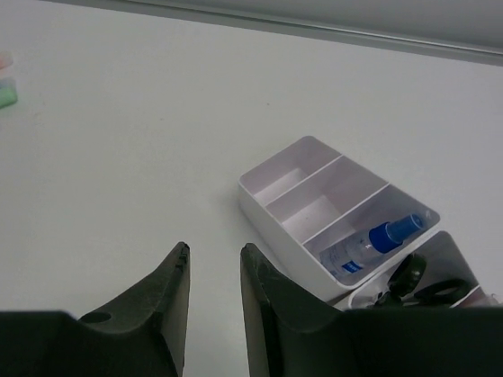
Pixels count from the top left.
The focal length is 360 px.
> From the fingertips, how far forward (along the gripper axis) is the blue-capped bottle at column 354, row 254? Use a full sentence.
In the gripper's forward direction, the gap from the tips to the blue-capped bottle at column 354, row 254 measures 8.5 cm.
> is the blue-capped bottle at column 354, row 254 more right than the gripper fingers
yes
